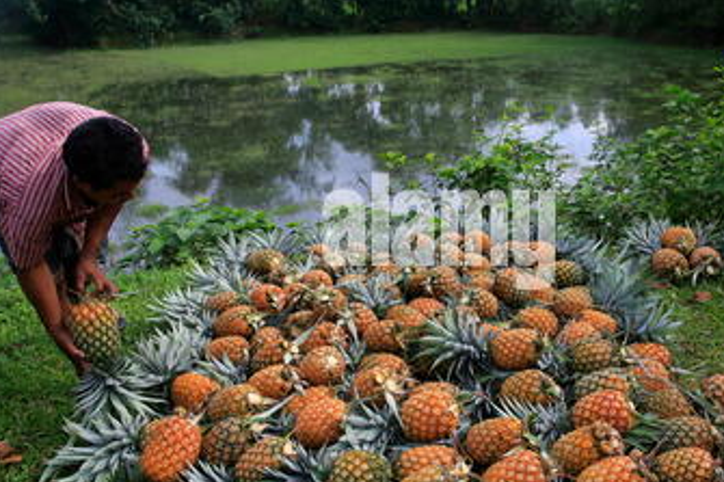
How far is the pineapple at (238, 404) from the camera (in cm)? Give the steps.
Edges: (205, 409), (269, 399)
Real size ≈ 24.7 cm
Apparent size = √((269 - 205)² + (409 - 399)²) = 65 px
Focal length ≈ 650 px
Distance from the camera = focal length · real size / apparent size = 650 · 24.7 / 65 = 247.0 cm
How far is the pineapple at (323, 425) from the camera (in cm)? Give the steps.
Edges: (293, 421), (345, 421)
Real size ≈ 18.4 cm
Apparent size = 345 - 293 = 52 px
Distance from the camera = focal length · real size / apparent size = 650 · 18.4 / 52 = 230.0 cm
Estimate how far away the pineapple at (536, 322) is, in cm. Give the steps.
Edges: (515, 315), (559, 330)
Real size ≈ 20.6 cm
Apparent size = √((559 - 515)² + (330 - 315)²) = 46 px
Distance from the camera = focal length · real size / apparent size = 650 · 20.6 / 46 = 291.1 cm
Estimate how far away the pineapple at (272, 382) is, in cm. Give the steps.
Edges: (247, 382), (298, 381)
Real size ≈ 20.4 cm
Apparent size = √((298 - 247)² + (382 - 381)²) = 51 px
Distance from the camera = focal length · real size / apparent size = 650 · 20.4 / 51 = 260.0 cm
